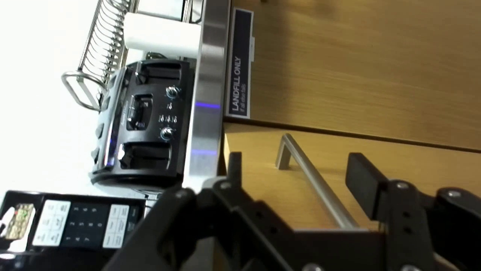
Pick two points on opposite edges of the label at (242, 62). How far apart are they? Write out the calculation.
True size ≈ 3.0 cm
Endpoints: (230, 62), (251, 63)
Apparent size = √((251 − 230)² + (63 − 62)²) = 21 px
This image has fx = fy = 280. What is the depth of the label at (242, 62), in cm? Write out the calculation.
Distance = focal length × true size ÷ apparent size = 280 × 3.0 ÷ 21 = 40.0 cm
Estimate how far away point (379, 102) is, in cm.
43.5
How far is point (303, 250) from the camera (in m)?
0.075
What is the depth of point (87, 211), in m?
0.456
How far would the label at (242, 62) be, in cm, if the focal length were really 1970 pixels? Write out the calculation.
Distance = focal length × true size ÷ apparent size = 1970 × 3.0 ÷ 21 = 281.4 cm
